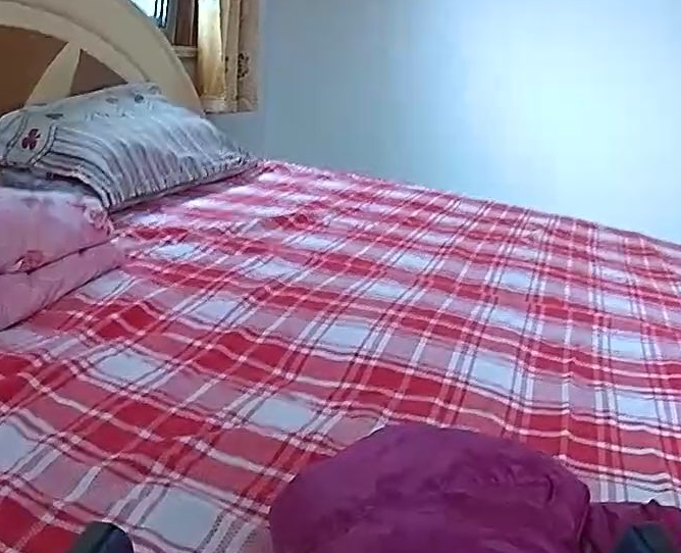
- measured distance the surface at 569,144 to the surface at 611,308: 1.38 metres
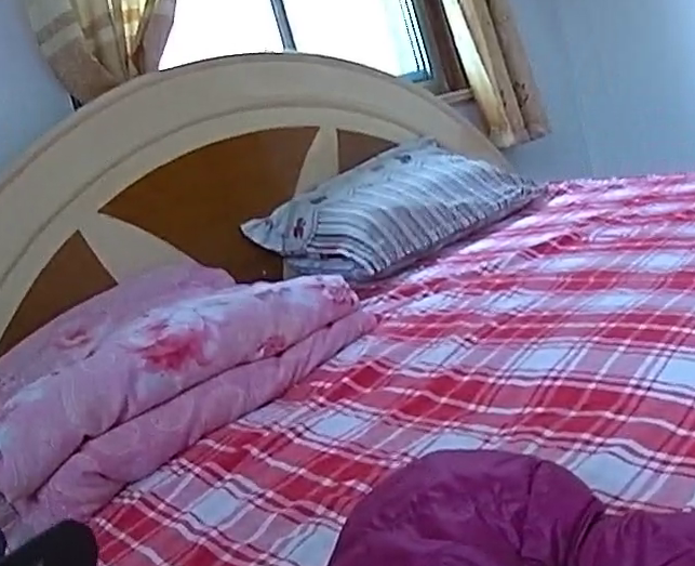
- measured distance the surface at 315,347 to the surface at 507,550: 0.60 metres
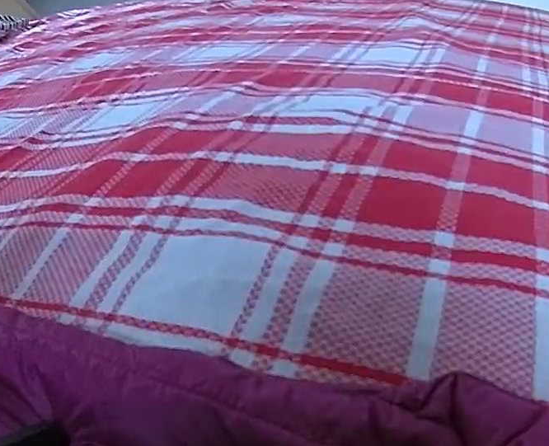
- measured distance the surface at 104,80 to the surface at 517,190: 0.36 metres
